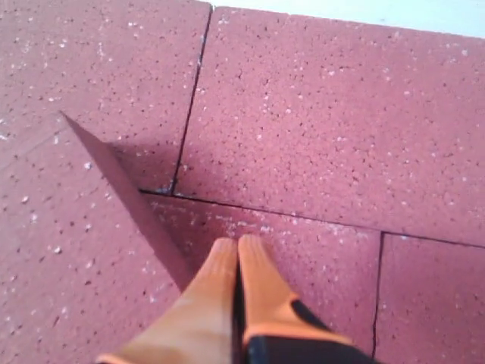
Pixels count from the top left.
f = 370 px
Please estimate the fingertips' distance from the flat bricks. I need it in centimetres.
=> 11.4 centimetres
